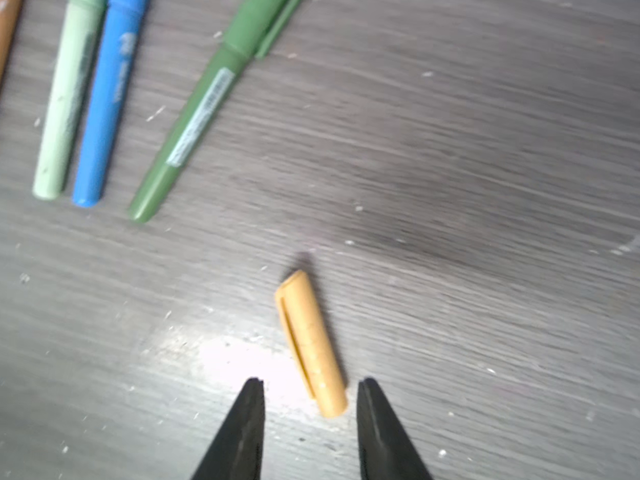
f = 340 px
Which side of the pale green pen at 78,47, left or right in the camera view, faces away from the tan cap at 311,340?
left
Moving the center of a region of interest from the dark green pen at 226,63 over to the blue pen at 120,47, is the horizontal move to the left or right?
left
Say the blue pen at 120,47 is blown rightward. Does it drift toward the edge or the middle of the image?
the middle
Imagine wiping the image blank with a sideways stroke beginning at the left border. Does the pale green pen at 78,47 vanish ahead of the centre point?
yes
